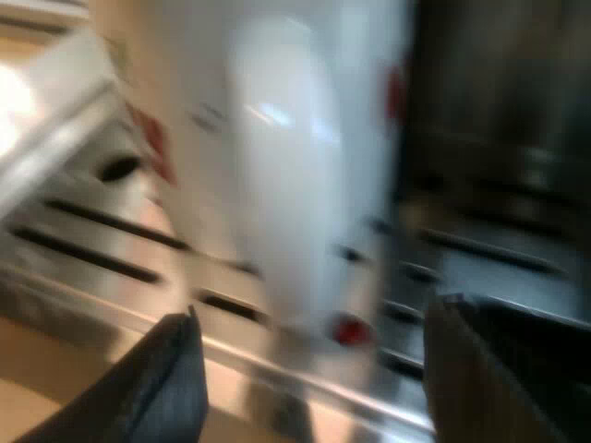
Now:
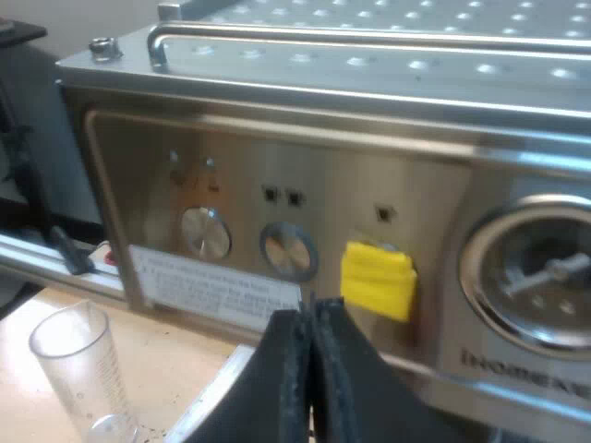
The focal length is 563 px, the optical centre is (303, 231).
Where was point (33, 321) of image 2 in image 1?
out of view
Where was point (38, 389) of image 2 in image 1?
out of view
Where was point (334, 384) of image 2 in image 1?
on the gripper
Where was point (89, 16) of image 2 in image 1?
out of view
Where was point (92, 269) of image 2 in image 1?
out of view
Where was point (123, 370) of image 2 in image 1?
out of view
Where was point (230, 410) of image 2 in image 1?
on the gripper
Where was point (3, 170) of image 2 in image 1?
out of view
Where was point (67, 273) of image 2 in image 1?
out of view
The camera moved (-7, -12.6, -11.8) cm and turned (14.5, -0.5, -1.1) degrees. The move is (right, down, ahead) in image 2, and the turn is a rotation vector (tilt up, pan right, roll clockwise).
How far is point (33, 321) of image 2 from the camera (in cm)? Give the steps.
Match in image 1: out of view, so can't triangulate
Depth ≈ 57.7 cm
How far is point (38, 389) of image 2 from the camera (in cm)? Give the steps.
Match in image 1: out of view, so can't triangulate
Depth ≈ 49.9 cm
